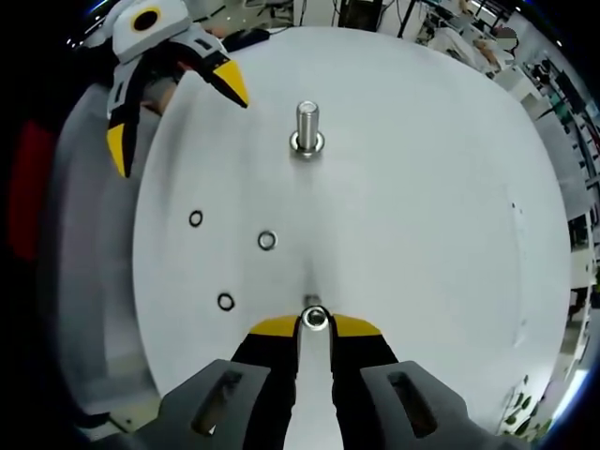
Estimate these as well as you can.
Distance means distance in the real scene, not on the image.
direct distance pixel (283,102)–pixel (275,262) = 204 mm
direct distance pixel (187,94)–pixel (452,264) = 470 mm
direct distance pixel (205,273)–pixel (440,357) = 287 mm
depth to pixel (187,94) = 237 mm
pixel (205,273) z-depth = 181 mm
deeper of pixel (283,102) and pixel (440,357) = Pixel (283,102)
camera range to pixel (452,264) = 184 mm
